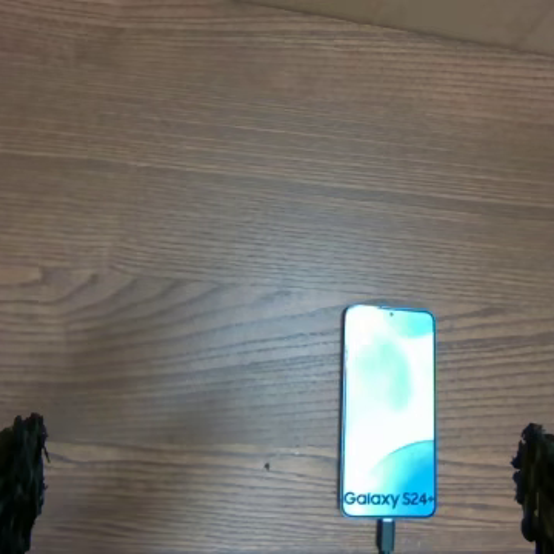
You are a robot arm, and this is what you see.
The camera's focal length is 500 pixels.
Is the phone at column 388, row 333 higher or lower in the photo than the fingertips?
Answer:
Higher.
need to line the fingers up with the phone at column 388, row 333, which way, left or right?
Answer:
Right.
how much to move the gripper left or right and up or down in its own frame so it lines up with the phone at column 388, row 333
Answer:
0.081 m to the right; 0.141 m down.
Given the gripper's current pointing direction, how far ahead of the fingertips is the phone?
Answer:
~0.265 m.
